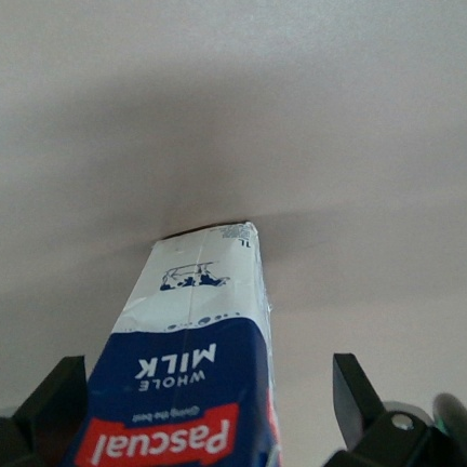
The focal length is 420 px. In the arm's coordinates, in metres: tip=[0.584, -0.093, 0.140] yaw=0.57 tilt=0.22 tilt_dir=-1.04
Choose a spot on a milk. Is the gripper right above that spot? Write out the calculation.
Milk: pixel (186, 379)
Going straight down, the gripper lands at: (219, 247)
Gap right in the image ≈ -0.006 m
Gap up in the image ≈ 0.012 m (measured in the arm's xy plane; from this camera angle, the point appears below the landing spot)
Image right, in the arm's axes = (cos(yaw), sin(yaw)) = (cos(0.57), sin(0.57)) = (0.842, 0.540)
Image up, in the arm's axes = (-sin(yaw), cos(yaw)) = (-0.540, 0.842)
Move = gap right × image right + gap up × image up = -0.006 × (0.842, 0.540) + 0.012 × (-0.540, 0.842) = (-0.012, 0.007) m
Target = tip + move = (0.584, -0.093) + (-0.012, 0.007) = (0.572, -0.086) m
Distance to move = √((-0.012)² + 0.007²) = 0.014 m
Lined up (within 0.02 m)? 0.014 < 0.02, so yes
